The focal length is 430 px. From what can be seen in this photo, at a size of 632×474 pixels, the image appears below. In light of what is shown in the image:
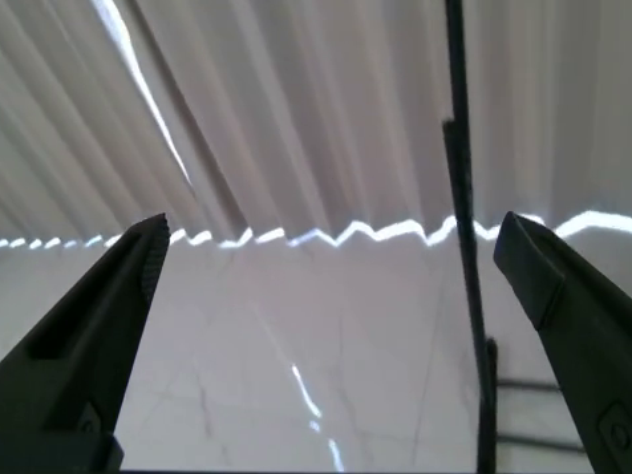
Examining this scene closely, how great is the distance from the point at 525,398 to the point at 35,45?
1.861 m

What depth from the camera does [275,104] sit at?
1.380m

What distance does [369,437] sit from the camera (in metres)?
1.058

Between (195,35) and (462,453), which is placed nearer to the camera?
(462,453)

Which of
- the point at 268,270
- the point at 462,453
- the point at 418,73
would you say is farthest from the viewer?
the point at 268,270

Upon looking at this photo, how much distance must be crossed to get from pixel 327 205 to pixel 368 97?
429 millimetres

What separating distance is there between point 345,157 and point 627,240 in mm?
870

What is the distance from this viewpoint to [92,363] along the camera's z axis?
0.419 ft

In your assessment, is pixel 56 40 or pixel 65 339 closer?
pixel 65 339

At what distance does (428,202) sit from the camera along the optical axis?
1478mm

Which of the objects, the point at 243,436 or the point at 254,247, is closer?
the point at 243,436

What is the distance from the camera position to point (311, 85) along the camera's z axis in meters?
1.330

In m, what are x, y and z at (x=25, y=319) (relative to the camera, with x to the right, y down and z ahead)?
(-1.239, 0.352, 1.781)

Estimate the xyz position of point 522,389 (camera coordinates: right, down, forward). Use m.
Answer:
(0.490, 0.364, 1.043)

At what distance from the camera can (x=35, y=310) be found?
1818mm

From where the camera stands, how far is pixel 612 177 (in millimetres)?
1267

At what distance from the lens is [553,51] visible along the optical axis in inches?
43.26

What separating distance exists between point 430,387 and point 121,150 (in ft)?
4.612

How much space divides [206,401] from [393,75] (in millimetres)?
1085

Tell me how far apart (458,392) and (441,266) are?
418 millimetres

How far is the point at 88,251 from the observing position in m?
2.020

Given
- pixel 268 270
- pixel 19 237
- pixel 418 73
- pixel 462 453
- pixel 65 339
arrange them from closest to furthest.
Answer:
pixel 65 339 < pixel 462 453 < pixel 418 73 < pixel 268 270 < pixel 19 237

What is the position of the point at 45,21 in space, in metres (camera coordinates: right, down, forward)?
(-0.899, -0.717, 1.392)
